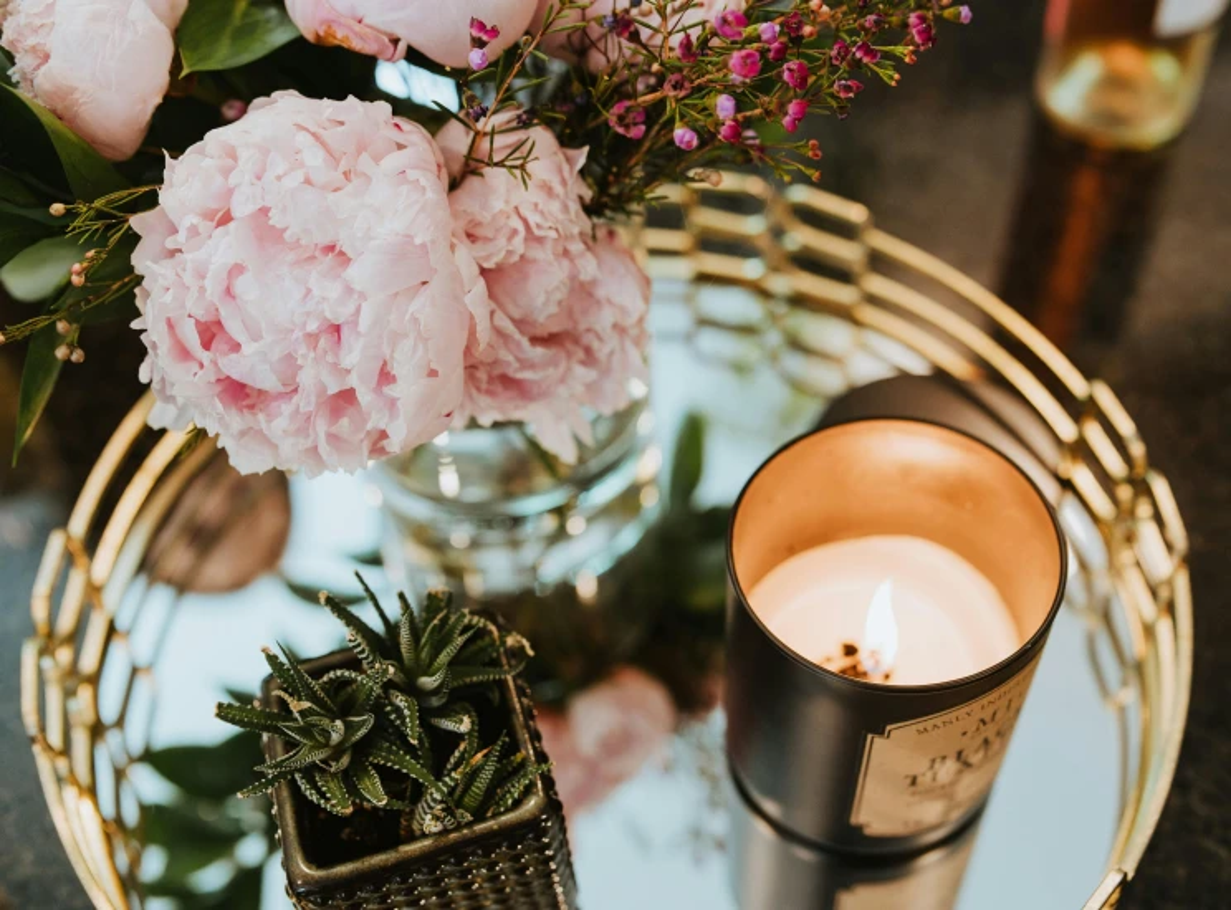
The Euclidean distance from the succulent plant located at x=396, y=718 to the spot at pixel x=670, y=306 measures 11 in.
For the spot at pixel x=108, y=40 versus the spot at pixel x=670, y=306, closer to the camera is the spot at pixel x=108, y=40.
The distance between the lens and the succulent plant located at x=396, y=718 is 19 in.
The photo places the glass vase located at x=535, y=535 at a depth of 25 in.
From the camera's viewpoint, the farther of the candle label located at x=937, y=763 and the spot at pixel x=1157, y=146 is the spot at pixel x=1157, y=146.
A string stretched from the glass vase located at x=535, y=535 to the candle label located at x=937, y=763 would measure 7 in.
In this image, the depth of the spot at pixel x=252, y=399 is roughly 18 in.
